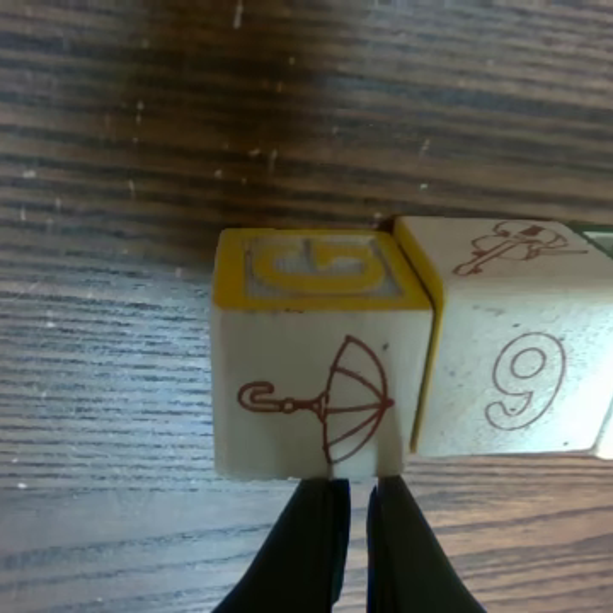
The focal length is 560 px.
[request] Not the length, the width: how wide is the whitish printed cube at (320, 332)?
[reply] 2.9 cm
